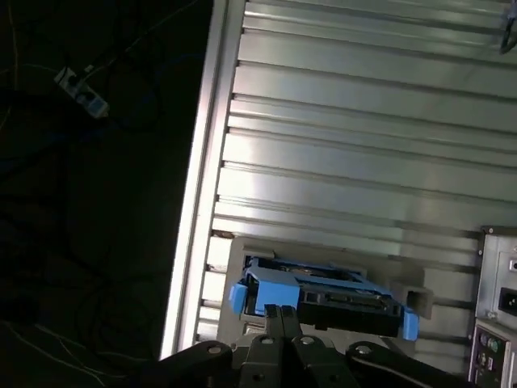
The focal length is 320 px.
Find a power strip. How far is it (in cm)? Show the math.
Location: (83, 94)
Endpoints: (59, 72), (106, 116)
Size in the image = sqrt((106 - 59)^2 + (116 - 72)^2) = 64 px
Real size ≈ 24.1 cm
Depth = focal length * real size / size in the image = 320 * 24.1 / 64 = 120.5 cm
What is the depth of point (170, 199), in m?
1.194
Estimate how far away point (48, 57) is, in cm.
120.7
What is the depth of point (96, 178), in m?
1.198
